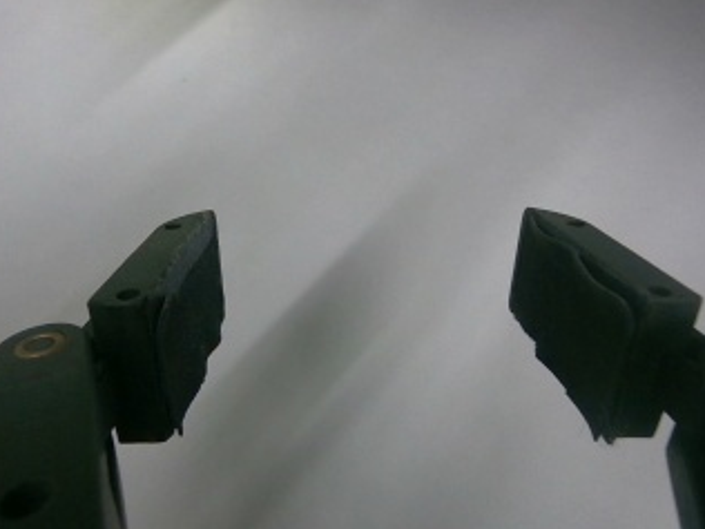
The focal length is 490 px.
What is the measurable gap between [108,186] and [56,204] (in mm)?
15

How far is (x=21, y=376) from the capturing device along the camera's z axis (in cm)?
6.4

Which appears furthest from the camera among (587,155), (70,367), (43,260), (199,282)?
(587,155)

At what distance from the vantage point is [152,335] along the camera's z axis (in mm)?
72

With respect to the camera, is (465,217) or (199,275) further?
(465,217)

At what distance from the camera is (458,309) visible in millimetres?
153

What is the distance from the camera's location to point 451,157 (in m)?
0.160

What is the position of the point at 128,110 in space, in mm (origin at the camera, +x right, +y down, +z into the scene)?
(-69, -48, 147)

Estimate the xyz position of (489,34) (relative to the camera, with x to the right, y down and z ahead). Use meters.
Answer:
(0.048, -0.080, 0.169)

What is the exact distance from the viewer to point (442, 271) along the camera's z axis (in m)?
0.154

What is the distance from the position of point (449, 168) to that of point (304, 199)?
49mm

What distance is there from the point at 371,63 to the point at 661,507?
0.553 feet

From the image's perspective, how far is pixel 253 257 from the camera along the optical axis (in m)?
0.146

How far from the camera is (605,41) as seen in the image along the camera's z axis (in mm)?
176

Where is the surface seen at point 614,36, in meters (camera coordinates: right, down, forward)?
(0.094, -0.082, 0.177)

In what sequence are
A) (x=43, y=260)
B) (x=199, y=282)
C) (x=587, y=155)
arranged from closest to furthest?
(x=199, y=282)
(x=43, y=260)
(x=587, y=155)

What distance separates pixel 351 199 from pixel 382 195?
1.0 centimetres

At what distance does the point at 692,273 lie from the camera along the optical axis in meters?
0.167

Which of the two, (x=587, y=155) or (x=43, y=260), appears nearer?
(x=43, y=260)

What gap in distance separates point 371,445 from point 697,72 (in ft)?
0.577

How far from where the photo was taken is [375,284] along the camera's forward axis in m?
0.151

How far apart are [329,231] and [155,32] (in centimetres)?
8.5

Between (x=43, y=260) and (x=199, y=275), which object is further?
(x=43, y=260)
